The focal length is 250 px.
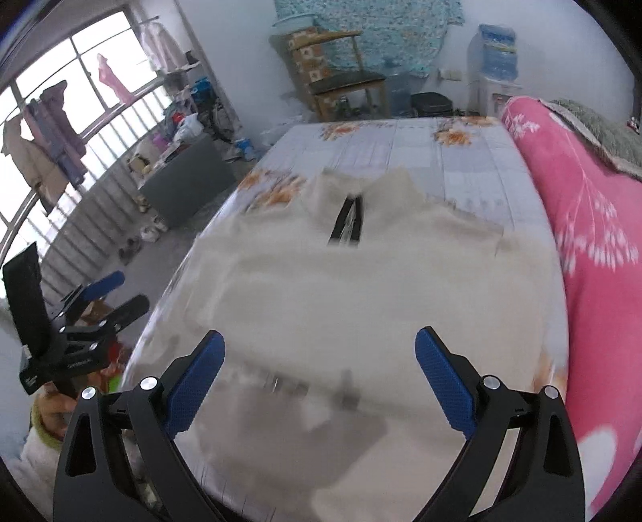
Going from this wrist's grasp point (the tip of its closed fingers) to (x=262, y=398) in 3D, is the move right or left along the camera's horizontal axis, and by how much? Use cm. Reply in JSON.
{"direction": "left", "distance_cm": 5.8}

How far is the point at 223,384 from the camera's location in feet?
0.792

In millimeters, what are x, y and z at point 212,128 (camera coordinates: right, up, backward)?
(-889, 1145, -1699)

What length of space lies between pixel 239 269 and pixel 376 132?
42.5 centimetres

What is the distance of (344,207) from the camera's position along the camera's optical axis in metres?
0.334

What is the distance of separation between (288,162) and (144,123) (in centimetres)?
239.9

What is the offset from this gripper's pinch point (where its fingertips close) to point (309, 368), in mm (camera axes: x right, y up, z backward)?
(-9, -59, -87)

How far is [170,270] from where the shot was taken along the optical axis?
4.021 ft

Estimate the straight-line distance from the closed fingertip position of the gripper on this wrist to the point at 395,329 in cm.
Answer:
11.5

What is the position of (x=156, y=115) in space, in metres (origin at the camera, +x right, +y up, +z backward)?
(-1.680, 1.549, -1.797)

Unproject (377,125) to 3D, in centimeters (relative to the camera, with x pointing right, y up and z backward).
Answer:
(14.2, 33.9, -51.8)

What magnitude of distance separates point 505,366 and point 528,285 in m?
0.092

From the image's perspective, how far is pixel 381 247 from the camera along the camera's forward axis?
0.277m

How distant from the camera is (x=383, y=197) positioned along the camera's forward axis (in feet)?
1.011

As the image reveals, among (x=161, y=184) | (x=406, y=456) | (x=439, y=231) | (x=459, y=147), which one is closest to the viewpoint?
(x=406, y=456)

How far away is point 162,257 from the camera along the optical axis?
1326 mm

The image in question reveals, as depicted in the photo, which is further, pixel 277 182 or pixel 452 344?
pixel 277 182

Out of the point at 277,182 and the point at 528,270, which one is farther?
the point at 277,182

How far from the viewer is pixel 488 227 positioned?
0.251 m

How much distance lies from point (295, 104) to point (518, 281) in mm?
1991

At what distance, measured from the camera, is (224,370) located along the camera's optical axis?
0.827ft

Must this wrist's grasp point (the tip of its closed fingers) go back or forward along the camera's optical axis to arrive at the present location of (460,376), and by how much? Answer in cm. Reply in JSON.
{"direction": "back", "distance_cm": 6.1}

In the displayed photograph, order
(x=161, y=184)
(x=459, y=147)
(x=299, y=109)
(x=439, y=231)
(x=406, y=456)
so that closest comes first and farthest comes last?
(x=406, y=456), (x=439, y=231), (x=459, y=147), (x=161, y=184), (x=299, y=109)

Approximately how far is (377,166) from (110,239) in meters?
2.445

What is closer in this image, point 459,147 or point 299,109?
point 459,147

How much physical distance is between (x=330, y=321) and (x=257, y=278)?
0.373 feet

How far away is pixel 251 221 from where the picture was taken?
38.5 cm
